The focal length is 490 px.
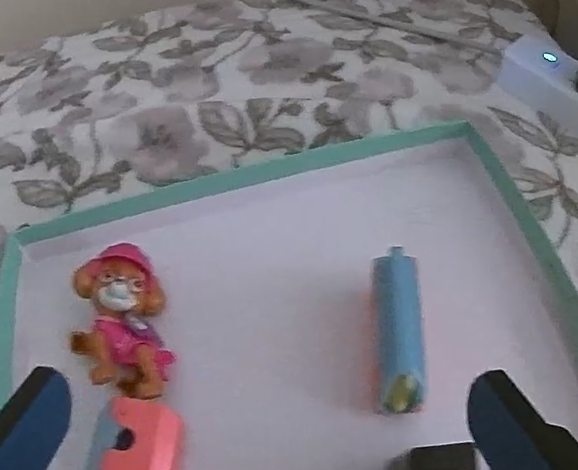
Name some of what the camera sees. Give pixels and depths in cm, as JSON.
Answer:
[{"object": "tray", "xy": [283, 305], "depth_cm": 25.2}]

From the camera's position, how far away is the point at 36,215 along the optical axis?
309mm

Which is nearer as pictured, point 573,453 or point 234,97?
point 573,453

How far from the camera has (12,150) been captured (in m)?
0.34

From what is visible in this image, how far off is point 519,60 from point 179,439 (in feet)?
1.08

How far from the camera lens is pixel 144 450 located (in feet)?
0.63

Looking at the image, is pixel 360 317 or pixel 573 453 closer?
pixel 573 453

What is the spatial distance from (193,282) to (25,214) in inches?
5.75

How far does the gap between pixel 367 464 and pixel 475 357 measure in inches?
2.93

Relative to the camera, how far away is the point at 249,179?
0.28 meters

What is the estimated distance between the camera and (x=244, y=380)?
0.23m

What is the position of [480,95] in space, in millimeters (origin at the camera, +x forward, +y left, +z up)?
(336, -144, 103)

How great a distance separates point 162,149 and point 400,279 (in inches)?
7.80

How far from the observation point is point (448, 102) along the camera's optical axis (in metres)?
0.33

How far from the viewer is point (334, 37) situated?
15.41 inches

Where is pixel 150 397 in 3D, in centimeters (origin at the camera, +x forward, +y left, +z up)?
(21.3, 6.4, -7.6)

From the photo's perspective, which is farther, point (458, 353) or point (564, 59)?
point (564, 59)

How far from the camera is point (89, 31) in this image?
1.470ft
